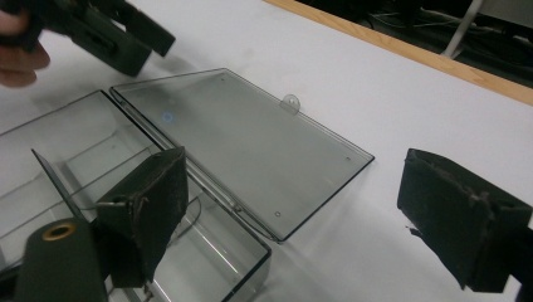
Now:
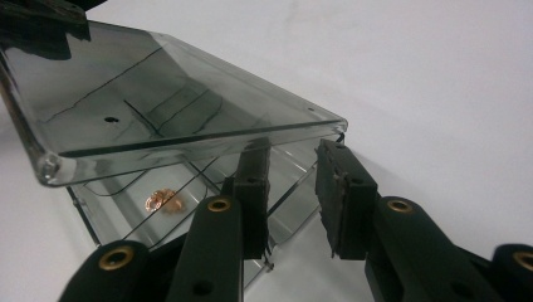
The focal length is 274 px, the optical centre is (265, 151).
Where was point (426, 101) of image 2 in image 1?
[360, 191]
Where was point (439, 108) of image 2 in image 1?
[370, 201]
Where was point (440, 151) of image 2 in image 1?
[367, 251]
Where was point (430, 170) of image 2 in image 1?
[356, 273]
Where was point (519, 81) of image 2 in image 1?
hidden
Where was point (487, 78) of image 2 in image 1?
hidden
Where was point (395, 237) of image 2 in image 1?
on the gripper
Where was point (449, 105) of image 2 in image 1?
[379, 198]
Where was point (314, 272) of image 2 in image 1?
out of view
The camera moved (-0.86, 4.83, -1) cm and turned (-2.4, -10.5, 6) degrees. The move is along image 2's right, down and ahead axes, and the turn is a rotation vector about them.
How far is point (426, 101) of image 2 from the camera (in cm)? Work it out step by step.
Same point in image 1: (360, 191)
Lens distortion: small
Corrected for the turn = (360, 191) rotated by (2.4, 10.5, -6) degrees = (424, 169)
Shift in y = 169 - 101 = 68 px
Pixels from centre = 169 - 151 = 18 px
Depth = (focal length · move down - pixels from centre · move ahead) / shift = (274 · 4.83 - 18 · (-1)) / 68 = (1323.42 - (-18)) / 68 = 1341.42 / 68 = 19.7 cm
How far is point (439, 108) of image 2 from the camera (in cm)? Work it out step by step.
Same point in image 1: (370, 201)
Lens distortion: small
Corrected for the turn = (370, 201) rotated by (2.4, 10.5, -6) degrees = (436, 178)
Shift in y = 178 - 108 = 70 px
Pixels from centre = 178 - 151 = 27 px
Depth = (focal length · move down - pixels from centre · move ahead) / shift = (274 · 4.83 - 27 · (-1)) / 70 = (1323.42 - (-27)) / 70 = 1350.42 / 70 = 19.3 cm
